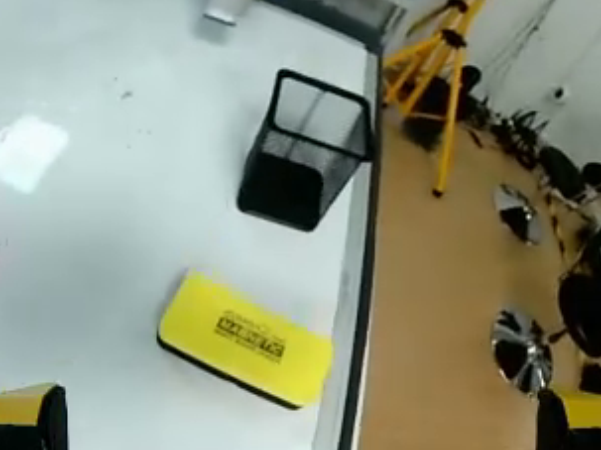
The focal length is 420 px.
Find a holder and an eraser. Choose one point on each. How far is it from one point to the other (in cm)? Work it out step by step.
Holder: pixel (306, 149), depth ≈ 28.6 cm
Eraser: pixel (246, 341), depth ≈ 25.0 cm
Difference across the image ≈ 12.9 cm
Depth difference = 28.6 - 25.0 = 3.6 cm
Distance = sqrt(difference across the image^2 + depth difference^2) = sqrt(12.9^2 + 3.6^2) = 13.4 cm
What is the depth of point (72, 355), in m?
0.225
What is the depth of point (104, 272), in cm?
26.6
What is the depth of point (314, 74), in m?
0.515
